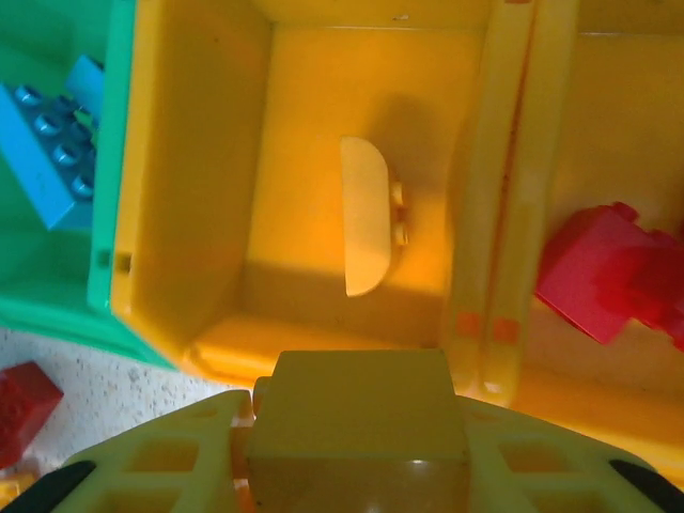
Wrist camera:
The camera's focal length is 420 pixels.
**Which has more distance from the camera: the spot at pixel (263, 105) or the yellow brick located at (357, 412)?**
the spot at pixel (263, 105)

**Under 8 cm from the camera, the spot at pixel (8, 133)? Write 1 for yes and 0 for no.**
0

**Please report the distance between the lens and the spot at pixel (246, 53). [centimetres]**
18.2 cm

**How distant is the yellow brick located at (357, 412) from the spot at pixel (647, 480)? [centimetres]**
4.0 cm

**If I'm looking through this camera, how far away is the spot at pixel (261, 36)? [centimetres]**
19.2 cm

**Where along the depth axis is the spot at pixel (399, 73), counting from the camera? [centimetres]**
18.8 cm

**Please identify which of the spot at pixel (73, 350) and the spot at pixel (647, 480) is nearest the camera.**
the spot at pixel (647, 480)

